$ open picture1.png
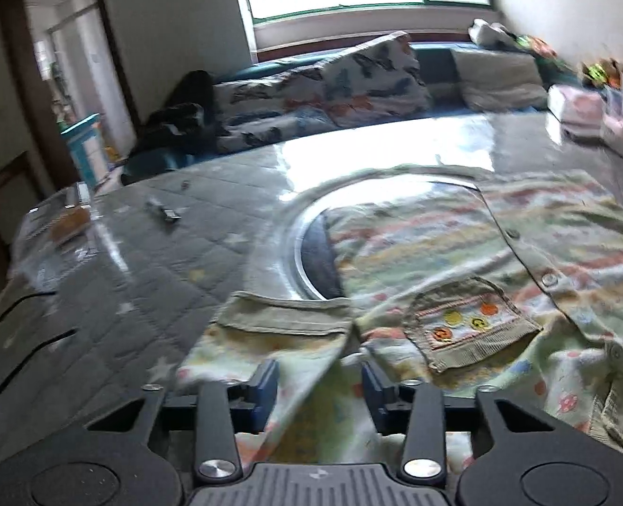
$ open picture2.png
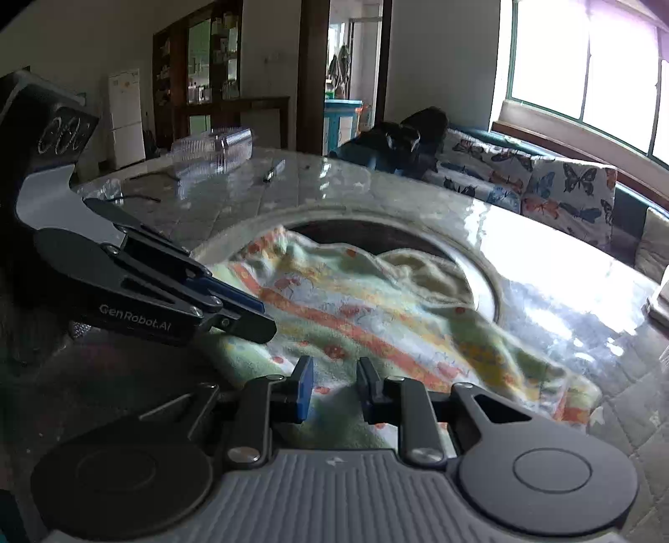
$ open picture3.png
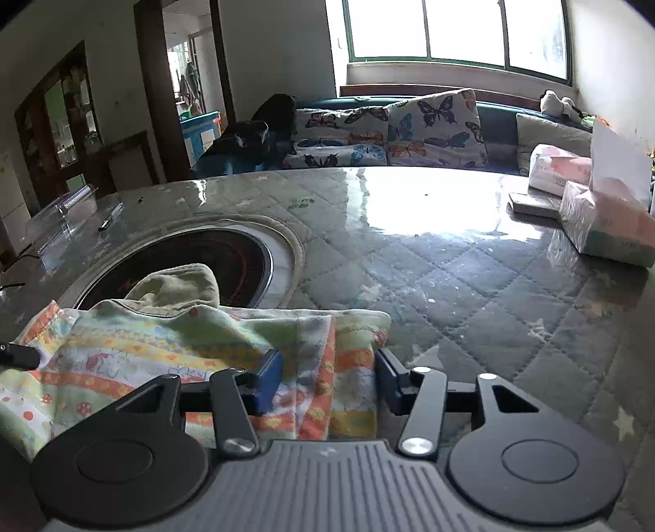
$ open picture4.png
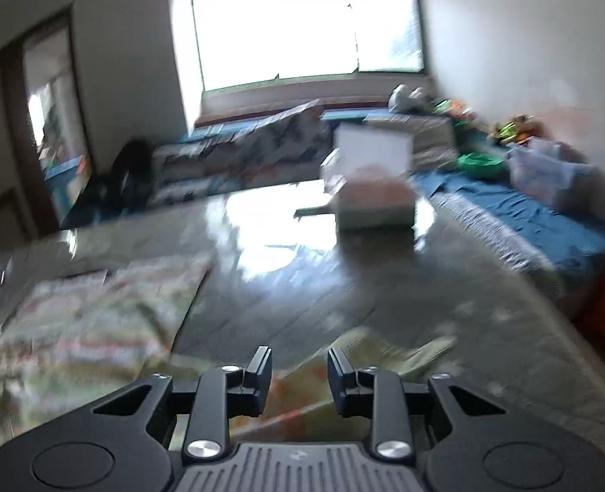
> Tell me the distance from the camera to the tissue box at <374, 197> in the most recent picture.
Approx. 17.2 in
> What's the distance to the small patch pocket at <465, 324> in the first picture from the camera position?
Approx. 8.5 in
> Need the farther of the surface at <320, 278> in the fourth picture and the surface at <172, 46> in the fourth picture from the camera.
The surface at <172, 46> in the fourth picture
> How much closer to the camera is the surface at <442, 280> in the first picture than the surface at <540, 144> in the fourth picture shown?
37.4 in
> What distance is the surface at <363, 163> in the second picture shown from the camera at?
Approx. 55.7 in
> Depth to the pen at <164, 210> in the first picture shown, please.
Approx. 17.4 in
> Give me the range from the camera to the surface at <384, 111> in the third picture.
Approx. 61.7 in
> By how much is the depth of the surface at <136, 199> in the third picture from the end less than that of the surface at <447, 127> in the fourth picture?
59.0 in
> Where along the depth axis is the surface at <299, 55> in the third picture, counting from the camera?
Approx. 64.0 in
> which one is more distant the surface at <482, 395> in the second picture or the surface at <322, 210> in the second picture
The surface at <322, 210> in the second picture
